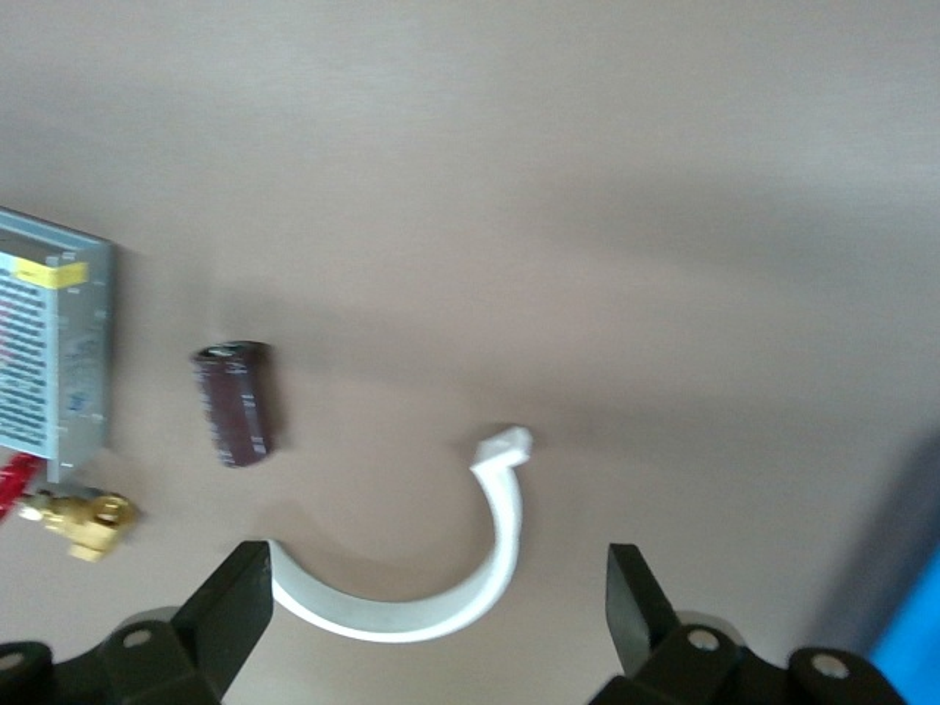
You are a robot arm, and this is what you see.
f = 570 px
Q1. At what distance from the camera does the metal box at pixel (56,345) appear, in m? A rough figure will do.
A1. 0.27 metres

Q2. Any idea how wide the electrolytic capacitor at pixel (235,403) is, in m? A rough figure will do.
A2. 0.04 metres

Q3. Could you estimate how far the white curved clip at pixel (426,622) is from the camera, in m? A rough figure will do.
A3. 0.33 metres

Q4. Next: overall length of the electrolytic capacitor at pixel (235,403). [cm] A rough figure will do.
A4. 7 centimetres

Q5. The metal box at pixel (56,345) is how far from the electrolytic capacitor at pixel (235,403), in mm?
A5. 88 millimetres

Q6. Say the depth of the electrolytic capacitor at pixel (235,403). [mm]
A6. 290 millimetres

